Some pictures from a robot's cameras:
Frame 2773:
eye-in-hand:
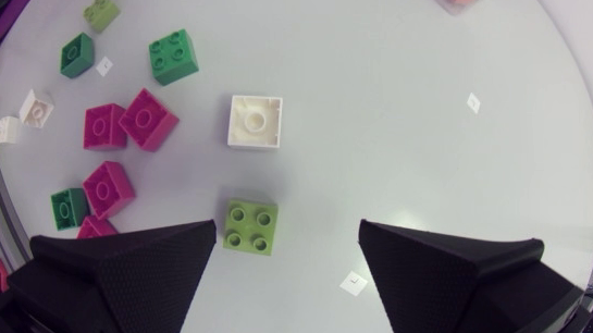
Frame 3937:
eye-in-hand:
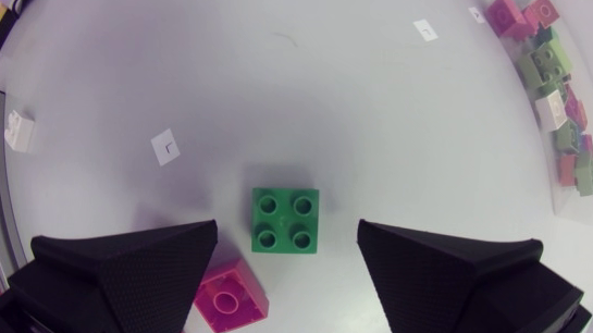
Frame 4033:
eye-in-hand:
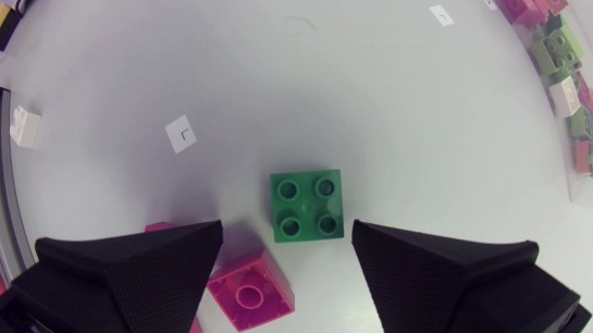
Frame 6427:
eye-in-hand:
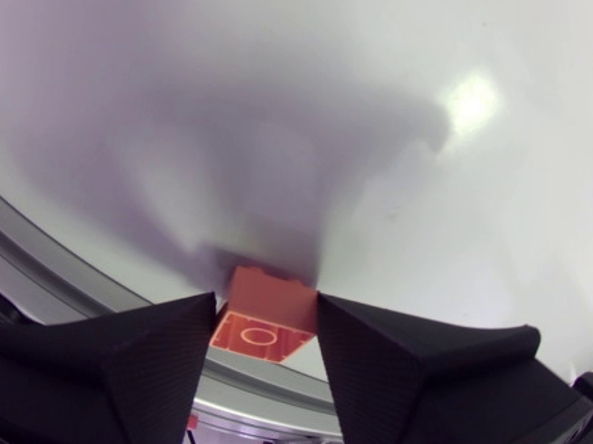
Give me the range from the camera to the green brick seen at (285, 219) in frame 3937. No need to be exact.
11 centimeters.
